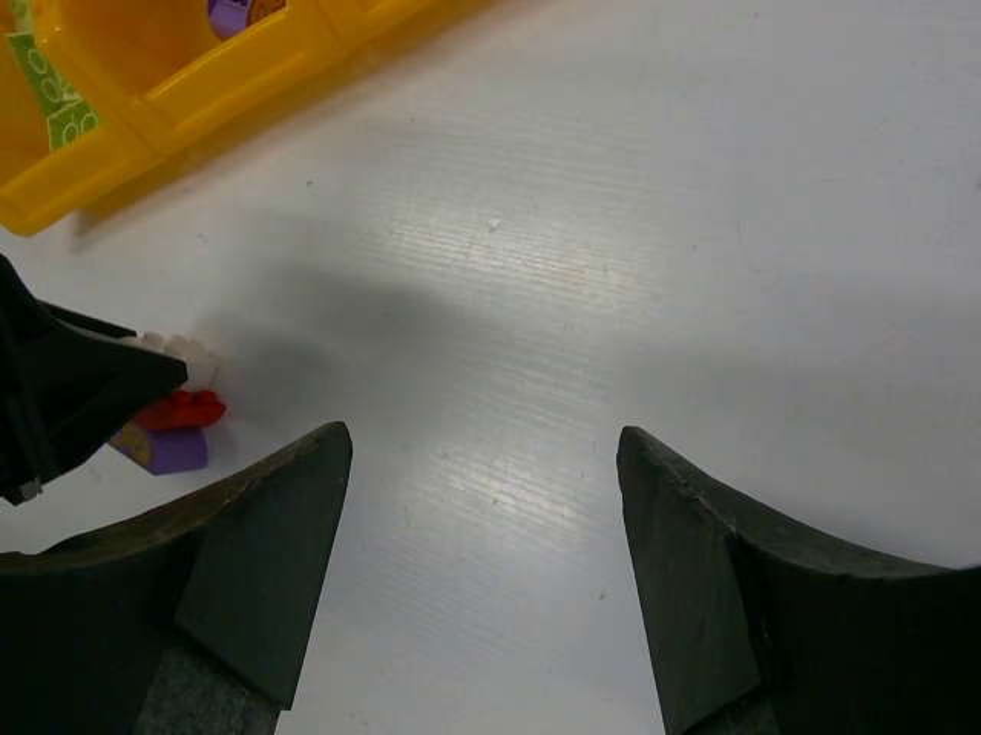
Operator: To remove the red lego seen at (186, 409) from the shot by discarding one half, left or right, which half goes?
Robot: Left
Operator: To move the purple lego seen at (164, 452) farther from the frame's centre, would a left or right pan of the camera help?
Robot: Right
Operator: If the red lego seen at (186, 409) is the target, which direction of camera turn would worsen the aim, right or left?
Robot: Right
